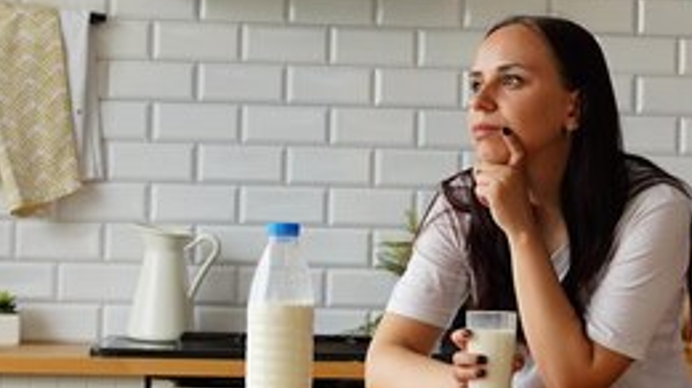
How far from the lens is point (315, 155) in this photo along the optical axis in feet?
16.6

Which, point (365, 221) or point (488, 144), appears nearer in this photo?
point (488, 144)

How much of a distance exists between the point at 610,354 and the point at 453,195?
39 cm

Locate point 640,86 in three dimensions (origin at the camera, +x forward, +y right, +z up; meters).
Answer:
(5.10, 0.72, 0.26)

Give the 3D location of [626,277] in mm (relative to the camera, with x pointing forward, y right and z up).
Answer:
(2971, 400, -120)

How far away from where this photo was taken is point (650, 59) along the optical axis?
5.10 m

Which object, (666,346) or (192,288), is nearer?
(666,346)

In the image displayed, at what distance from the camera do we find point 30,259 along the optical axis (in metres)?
5.04

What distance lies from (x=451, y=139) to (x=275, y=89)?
0.44m

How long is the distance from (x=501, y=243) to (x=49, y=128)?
2.13 metres

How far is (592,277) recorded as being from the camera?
3.04m

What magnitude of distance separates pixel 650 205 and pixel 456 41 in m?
2.09

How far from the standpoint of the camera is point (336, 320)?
5046 millimetres

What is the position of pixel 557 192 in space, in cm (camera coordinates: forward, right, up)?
(313, 32, 0)

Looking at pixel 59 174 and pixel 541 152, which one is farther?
pixel 59 174

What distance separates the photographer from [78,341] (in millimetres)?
5041

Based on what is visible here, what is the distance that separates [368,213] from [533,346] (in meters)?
2.16

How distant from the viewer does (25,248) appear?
505 cm

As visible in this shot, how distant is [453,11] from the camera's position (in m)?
5.07

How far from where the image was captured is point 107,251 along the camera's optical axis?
5.05 metres

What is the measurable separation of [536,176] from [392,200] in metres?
1.95
